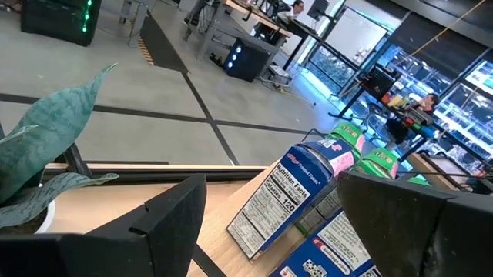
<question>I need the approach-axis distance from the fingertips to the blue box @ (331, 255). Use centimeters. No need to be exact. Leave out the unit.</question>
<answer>6</answer>
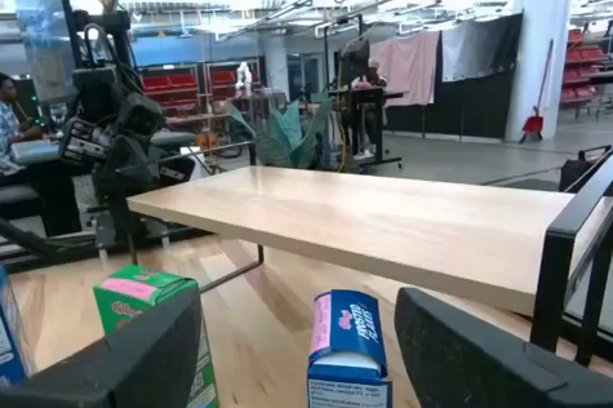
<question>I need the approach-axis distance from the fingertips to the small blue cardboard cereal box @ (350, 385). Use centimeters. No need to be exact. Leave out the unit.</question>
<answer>7</answer>
